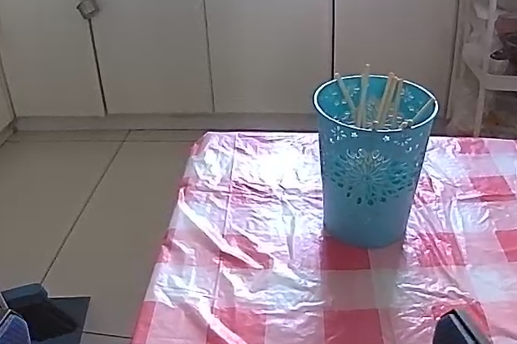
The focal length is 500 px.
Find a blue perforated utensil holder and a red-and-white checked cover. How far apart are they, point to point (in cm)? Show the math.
Blue perforated utensil holder: at (373, 165), depth ≈ 47.6 cm
Red-and-white checked cover: at (313, 343), depth ≈ 43.9 cm
Gap across the image ≈ 17.6 cm
Depth gap = 47.6 - 43.9 = 3.7 cm
Straight-line distance = sqrt(gap across the image^2 + depth gap^2) = sqrt(17.6^2 + 3.7^2) = 18.0 cm
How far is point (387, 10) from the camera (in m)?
1.324
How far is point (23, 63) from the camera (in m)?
1.583
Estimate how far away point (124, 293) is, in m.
1.097
